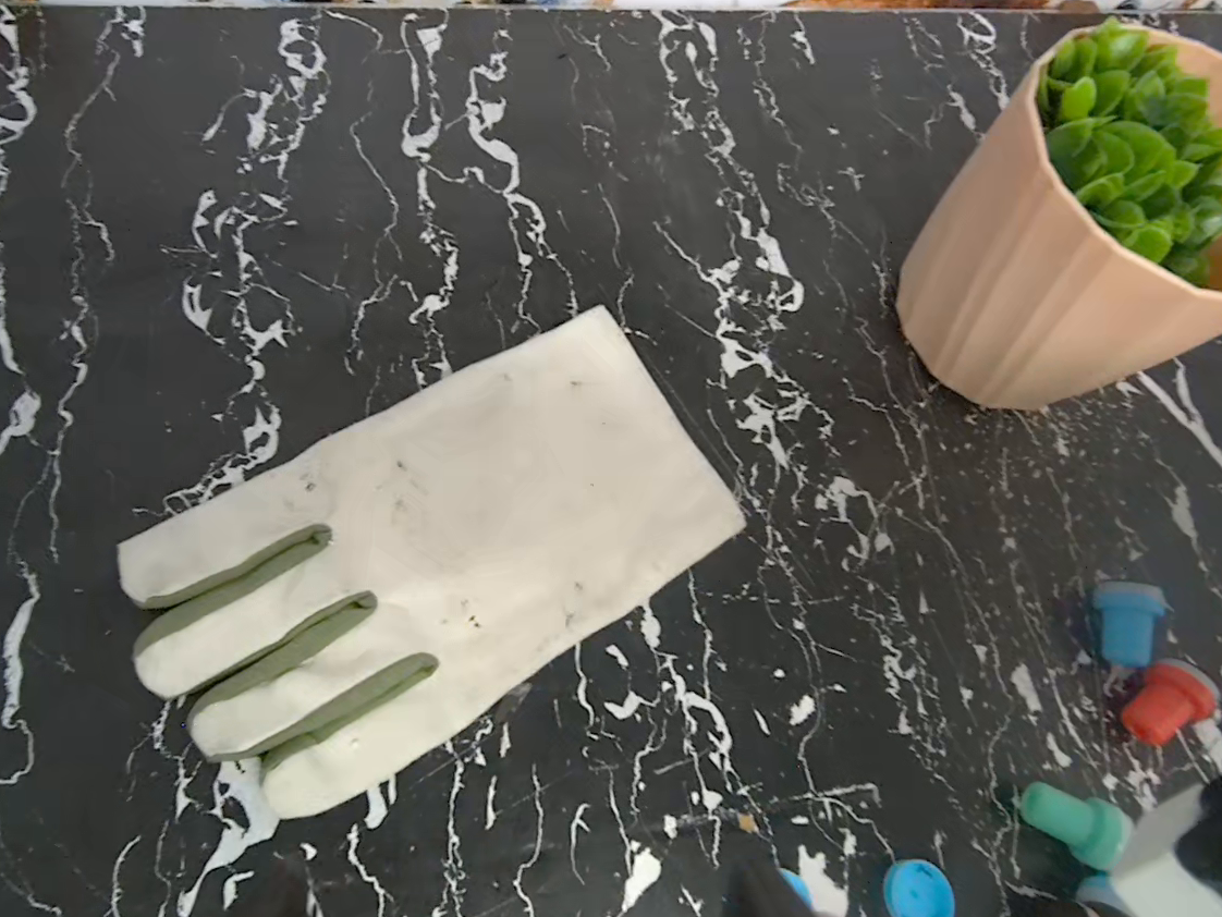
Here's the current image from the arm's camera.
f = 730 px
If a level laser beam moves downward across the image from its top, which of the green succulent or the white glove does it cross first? the green succulent
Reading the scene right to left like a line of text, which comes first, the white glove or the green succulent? the green succulent
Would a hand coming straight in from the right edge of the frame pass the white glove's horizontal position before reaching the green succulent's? no
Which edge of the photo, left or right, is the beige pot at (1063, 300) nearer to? right
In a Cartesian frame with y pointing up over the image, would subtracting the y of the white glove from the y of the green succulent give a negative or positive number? positive
